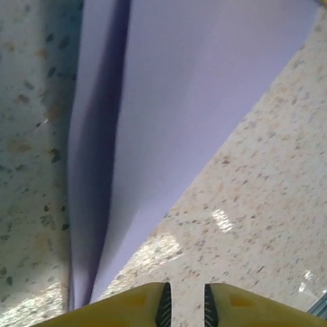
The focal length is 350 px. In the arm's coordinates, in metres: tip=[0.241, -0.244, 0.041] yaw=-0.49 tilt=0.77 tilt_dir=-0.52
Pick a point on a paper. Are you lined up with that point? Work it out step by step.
Paper: at (182, 91)
Going straight down, the gripper lands at: (121, 244)
Gap right in the picture ≈ 0.027 m
Gap up in the picture ≈ 0.045 m
Picture right, in the arm's axes = (cos(yaw), sin(yaw)) = (cos(-0.49), sin(-0.49)) = (0.882, -0.471)
Picture up, in the arm's axes = (-sin(yaw), cos(yaw)) = (0.471, 0.882)
Move = gap right × picture right + gap up × picture up = 0.027 × (0.882, -0.471) + 0.045 × (0.471, 0.882) = (0.045, 0.027) m
Target = tip + move = (0.241, -0.244) + (0.045, 0.027) = (0.286, -0.217) m
Distance to move = √(0.045² + 0.027²) = 0.052 m
Lined up (within 0.02 m)? 0.052 ≥ 0.02, so no
